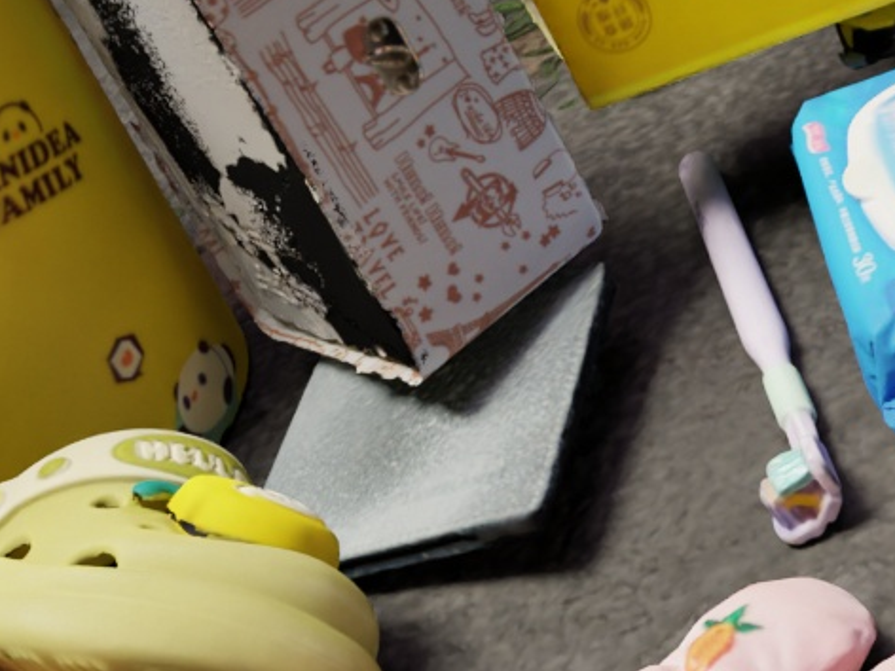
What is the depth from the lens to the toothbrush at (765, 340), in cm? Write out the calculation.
Opposite edges: (708, 156), (805, 545)
True span across the view ~ 11.8 cm
Span in pixels = sqrt((805 - 708)**2 + (545 - 156)**2) = 401 px
Focal length ~ 1740 px
Depth = focal length * true span / span in pixels = 1740 * 11.8 / 401 = 51.2 cm
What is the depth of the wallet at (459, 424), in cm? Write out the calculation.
Opposite edges: (265, 486), (584, 368)
True span across the view ~ 10.2 cm
Span in pixels = sqrt((584 - 265)**2 + (486 - 368)**2) = 340 px
Depth = focal length * true span / span in pixels = 1740 * 10.2 / 340 = 52.2 cm
